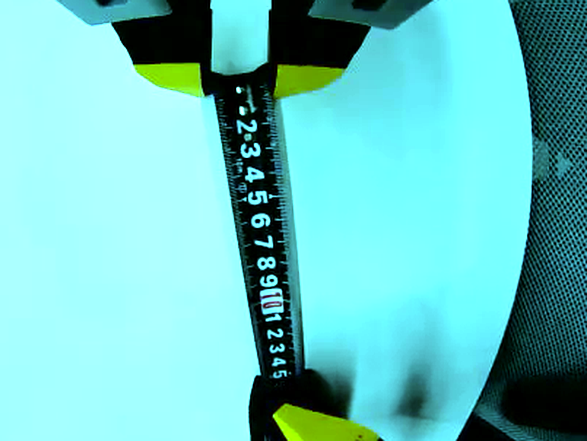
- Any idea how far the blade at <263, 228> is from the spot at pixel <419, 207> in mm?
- ~85 millimetres
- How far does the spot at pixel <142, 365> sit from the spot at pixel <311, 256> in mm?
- ~111 millimetres
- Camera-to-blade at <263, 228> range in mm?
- ~123 millimetres
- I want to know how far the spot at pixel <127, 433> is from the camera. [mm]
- ~151 millimetres
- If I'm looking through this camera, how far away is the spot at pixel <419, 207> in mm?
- ~153 millimetres
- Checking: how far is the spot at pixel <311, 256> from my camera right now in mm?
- ~147 millimetres
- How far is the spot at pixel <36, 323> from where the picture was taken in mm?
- ~125 millimetres
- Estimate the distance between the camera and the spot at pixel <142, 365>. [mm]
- ~143 millimetres
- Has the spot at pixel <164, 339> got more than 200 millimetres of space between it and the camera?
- nope
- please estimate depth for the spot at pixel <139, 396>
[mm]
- ~147 millimetres
